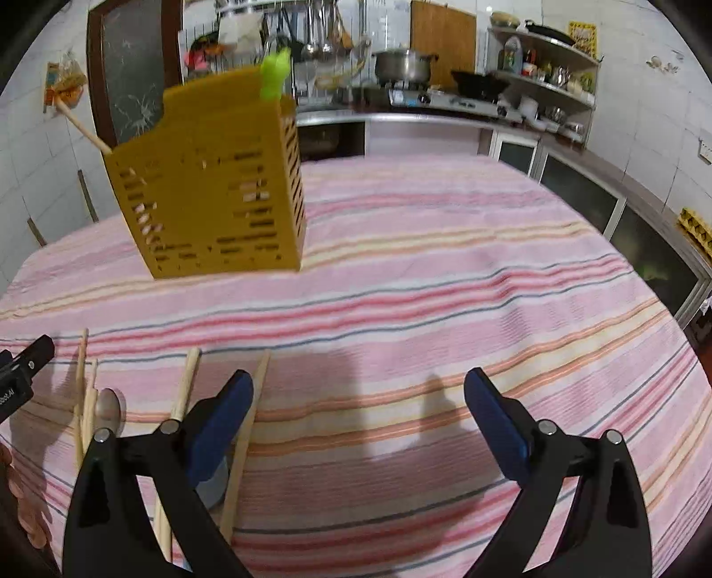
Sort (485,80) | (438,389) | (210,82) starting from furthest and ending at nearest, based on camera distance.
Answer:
(485,80) → (210,82) → (438,389)

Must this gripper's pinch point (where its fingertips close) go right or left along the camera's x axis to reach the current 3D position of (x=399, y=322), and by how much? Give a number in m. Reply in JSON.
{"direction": "right", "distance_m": 0.025}

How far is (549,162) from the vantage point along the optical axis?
985 mm

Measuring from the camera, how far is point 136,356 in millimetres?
146

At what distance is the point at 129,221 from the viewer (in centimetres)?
16.6

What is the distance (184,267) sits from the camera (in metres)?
0.204

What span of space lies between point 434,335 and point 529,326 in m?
0.068

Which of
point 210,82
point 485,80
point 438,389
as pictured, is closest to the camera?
point 438,389

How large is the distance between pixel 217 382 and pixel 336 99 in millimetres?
1410

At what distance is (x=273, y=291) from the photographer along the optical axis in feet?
0.630

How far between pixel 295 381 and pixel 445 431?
8.4cm

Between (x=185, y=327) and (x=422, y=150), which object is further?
(x=422, y=150)

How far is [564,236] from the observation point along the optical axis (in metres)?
0.238

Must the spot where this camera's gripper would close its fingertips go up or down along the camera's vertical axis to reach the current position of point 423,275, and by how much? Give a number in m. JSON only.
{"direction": "up", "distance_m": 0.049}

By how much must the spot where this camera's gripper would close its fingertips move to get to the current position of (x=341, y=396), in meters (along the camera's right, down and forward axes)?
(-0.009, 0.018, 0.008)

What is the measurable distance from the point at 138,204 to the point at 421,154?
391 millimetres

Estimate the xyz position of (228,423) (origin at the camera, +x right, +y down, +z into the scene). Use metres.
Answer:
(-0.047, 0.048, 0.084)

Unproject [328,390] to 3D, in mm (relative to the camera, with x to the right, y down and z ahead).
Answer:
(-15, 53, 139)

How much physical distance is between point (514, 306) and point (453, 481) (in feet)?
0.408

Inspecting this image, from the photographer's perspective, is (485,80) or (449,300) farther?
(485,80)

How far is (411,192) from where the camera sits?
297 mm

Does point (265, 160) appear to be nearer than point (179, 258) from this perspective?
Yes

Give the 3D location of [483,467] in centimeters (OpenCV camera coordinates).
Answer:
(6.2, 8.7, 10.4)

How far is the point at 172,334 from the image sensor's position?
162mm

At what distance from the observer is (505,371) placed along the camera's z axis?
0.458 ft

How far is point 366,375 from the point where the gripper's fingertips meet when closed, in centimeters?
1.9

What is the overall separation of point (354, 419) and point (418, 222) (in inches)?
7.47
